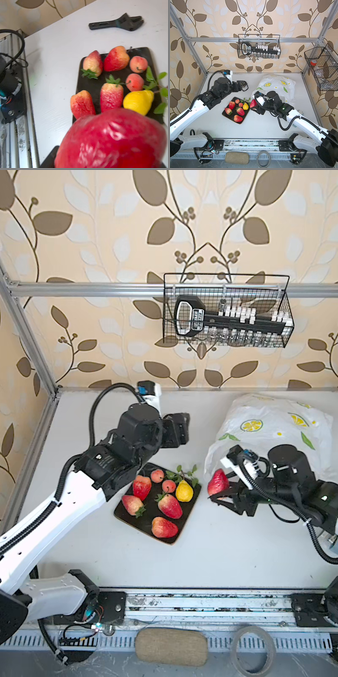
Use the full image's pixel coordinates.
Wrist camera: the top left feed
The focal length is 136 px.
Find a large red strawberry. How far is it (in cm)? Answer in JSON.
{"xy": [111, 152], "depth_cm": 6.0}
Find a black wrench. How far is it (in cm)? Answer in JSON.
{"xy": [117, 23], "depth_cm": 47.2}
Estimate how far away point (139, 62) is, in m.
0.328
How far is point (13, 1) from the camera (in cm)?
54.4
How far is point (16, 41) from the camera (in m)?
0.581
